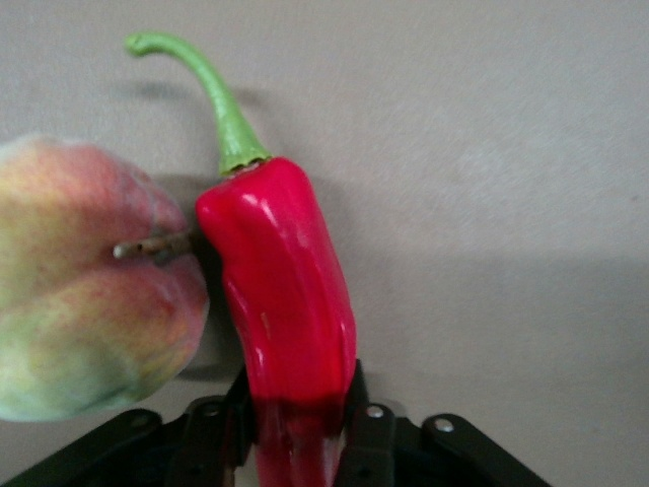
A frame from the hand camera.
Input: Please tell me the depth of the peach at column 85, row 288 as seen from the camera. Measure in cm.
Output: About 8.6 cm from the camera.
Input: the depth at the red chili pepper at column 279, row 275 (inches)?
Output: I'd estimate 4.2 in.
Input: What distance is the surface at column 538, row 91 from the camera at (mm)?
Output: 144 mm.
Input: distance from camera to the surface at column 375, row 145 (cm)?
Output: Depth: 14.3 cm.
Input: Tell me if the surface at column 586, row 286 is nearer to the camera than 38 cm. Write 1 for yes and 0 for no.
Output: 1
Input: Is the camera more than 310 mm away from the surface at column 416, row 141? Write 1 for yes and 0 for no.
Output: 0
